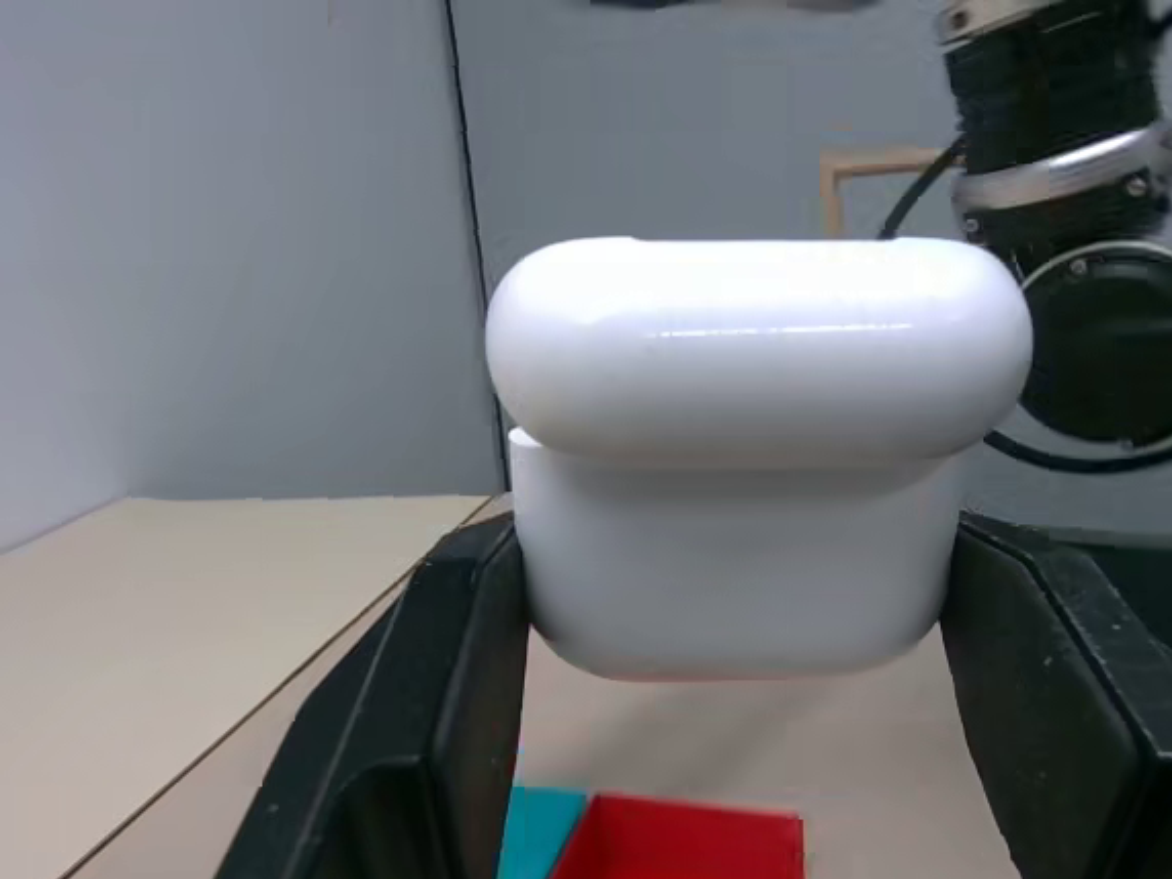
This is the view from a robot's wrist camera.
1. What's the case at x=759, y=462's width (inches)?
Around 1.8 inches.
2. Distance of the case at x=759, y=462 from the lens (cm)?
Around 7.5 centimeters.
